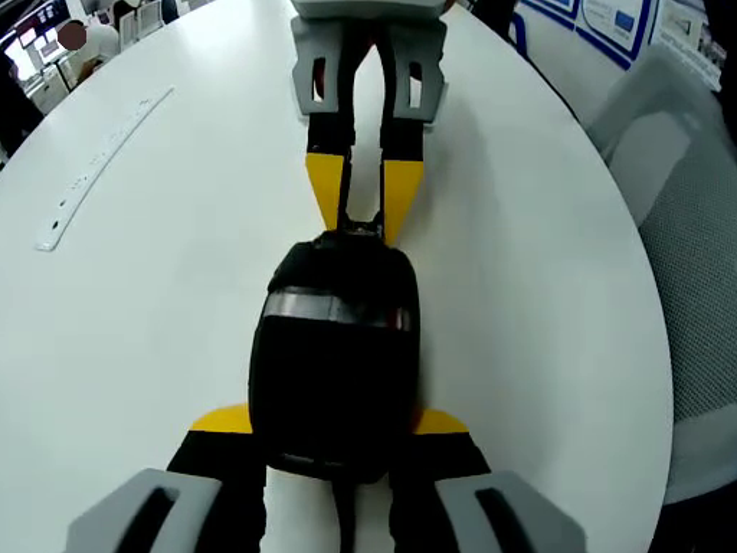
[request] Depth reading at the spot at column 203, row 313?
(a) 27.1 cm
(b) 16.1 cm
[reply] (b) 16.1 cm
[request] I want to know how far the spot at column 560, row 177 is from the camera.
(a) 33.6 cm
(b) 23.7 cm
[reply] (b) 23.7 cm
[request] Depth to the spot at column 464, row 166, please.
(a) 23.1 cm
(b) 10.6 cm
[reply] (a) 23.1 cm
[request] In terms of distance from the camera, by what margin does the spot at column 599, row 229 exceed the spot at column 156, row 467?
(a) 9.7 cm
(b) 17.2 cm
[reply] (a) 9.7 cm
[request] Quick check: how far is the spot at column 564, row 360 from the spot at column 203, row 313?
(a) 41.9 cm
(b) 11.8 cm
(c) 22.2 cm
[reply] (c) 22.2 cm
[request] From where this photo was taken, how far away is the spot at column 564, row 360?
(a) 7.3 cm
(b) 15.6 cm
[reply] (b) 15.6 cm
